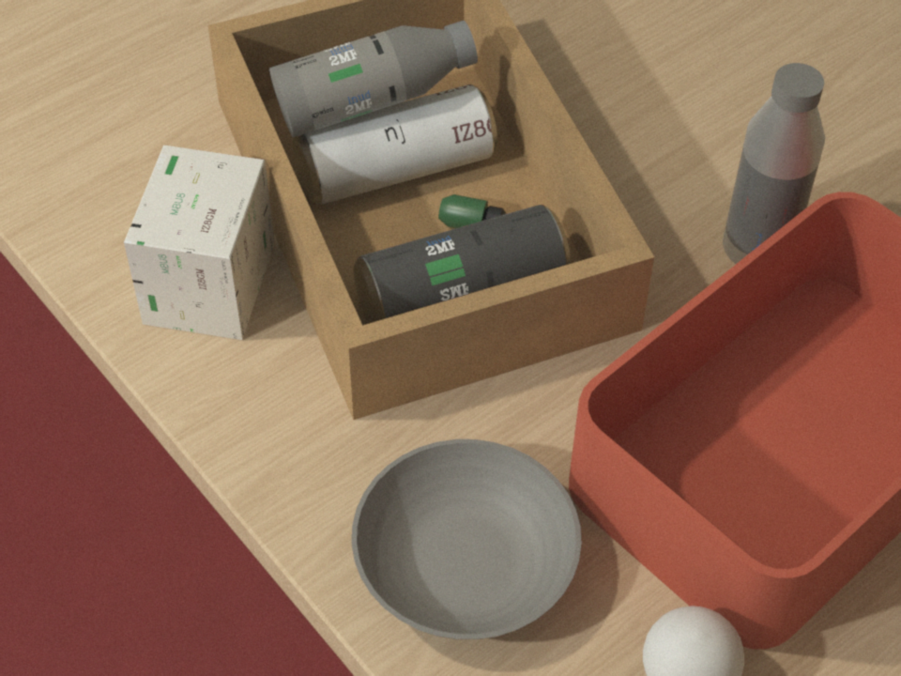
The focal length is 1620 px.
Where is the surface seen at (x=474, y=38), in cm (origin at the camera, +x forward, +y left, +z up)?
(118.5, -1.7, 21.9)

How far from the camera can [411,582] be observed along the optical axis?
94.7 centimetres

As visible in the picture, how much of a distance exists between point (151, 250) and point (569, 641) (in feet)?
1.137

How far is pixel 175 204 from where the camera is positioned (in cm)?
101.7

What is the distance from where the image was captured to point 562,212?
110.8cm

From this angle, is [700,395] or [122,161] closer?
[700,395]

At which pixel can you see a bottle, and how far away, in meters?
[369,74], 1.068 meters

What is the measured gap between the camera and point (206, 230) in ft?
3.293

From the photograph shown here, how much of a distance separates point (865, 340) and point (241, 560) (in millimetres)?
1019

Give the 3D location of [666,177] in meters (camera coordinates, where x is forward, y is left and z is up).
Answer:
(1.148, -0.153, 0.113)

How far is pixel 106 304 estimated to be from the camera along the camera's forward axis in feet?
3.524

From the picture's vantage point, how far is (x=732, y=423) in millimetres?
1018

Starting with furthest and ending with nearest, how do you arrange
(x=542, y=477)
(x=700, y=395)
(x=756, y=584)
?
(x=700, y=395) → (x=542, y=477) → (x=756, y=584)

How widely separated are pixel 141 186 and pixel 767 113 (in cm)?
43.5

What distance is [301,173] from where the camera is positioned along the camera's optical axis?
1119mm

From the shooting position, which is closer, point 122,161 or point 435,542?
point 435,542

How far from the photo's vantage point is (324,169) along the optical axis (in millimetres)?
1087

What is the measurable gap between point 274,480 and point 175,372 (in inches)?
4.17

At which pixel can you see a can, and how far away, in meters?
(396,144), 1.098 meters
